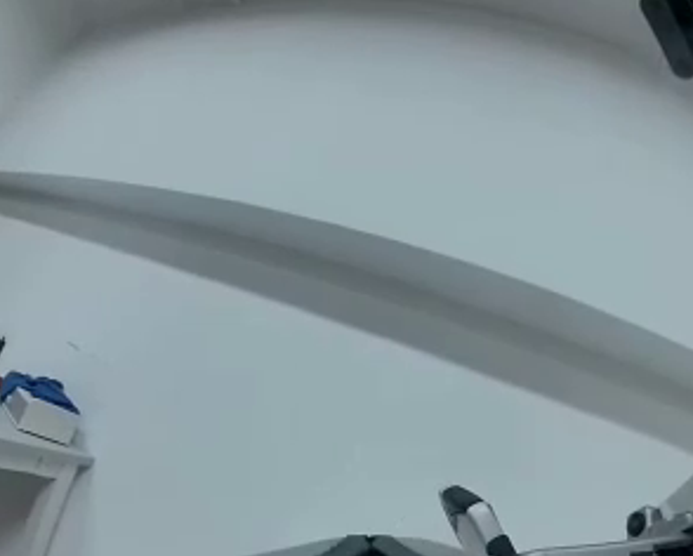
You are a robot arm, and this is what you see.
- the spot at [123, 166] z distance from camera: 1.123 m
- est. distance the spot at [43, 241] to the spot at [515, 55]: 2.004 m
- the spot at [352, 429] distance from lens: 0.720 m
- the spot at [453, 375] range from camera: 0.774 m
